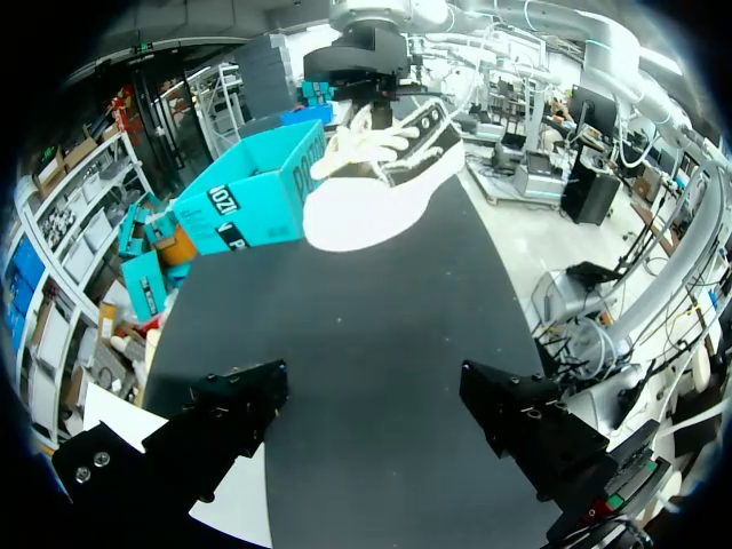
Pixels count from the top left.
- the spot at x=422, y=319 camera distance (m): 0.337
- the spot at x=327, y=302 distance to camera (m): 0.372
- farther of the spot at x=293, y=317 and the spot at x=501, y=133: spot at x=501, y=133
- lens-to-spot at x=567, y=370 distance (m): 0.744
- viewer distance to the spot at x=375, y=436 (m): 0.242
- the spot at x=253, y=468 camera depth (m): 0.195
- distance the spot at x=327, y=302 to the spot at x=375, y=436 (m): 0.210
